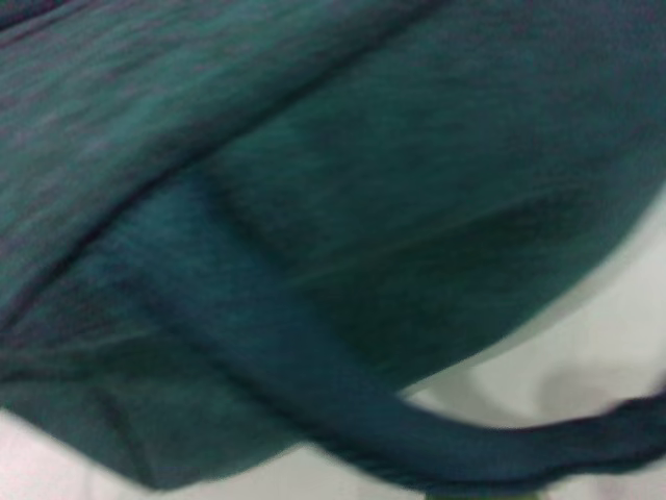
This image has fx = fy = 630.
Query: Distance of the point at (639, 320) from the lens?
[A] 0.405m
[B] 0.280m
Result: B
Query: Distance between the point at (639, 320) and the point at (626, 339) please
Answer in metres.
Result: 0.011m
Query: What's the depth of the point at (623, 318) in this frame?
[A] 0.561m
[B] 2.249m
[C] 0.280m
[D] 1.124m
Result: C
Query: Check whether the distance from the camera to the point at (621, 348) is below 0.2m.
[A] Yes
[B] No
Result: B
